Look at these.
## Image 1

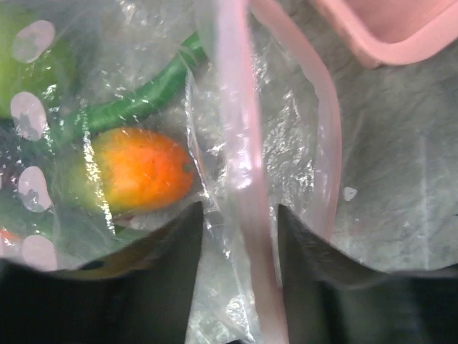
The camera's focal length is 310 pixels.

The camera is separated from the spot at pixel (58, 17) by 26.2 cm.
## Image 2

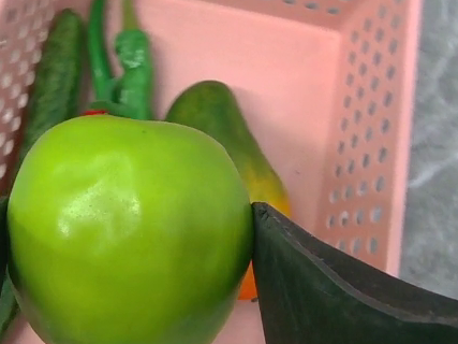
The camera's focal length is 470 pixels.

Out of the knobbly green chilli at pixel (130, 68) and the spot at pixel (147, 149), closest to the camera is the spot at pixel (147, 149).
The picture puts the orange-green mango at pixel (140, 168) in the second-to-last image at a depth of 20.0 cm.
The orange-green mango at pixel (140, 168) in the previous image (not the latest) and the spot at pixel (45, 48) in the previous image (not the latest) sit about 8.0 cm from each other.
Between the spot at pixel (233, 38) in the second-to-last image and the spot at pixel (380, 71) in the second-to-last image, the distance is 11.4 cm.
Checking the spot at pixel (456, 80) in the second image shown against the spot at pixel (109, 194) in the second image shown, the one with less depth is the spot at pixel (109, 194) in the second image shown.
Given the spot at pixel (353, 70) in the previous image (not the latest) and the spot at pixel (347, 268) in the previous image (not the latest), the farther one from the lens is the spot at pixel (353, 70) in the previous image (not the latest).
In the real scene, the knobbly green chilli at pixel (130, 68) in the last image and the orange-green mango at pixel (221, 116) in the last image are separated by 7.0 cm, point to point.
